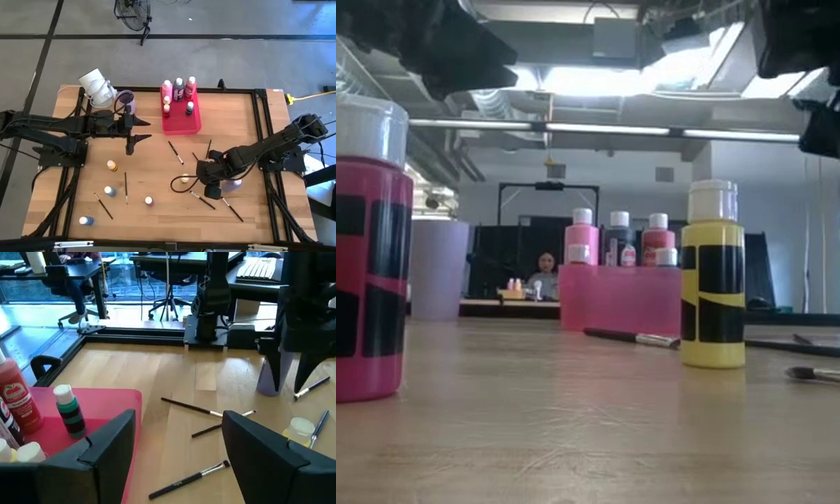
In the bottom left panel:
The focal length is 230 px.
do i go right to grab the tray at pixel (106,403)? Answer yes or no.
no
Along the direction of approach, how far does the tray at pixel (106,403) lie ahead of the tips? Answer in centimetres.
28.1
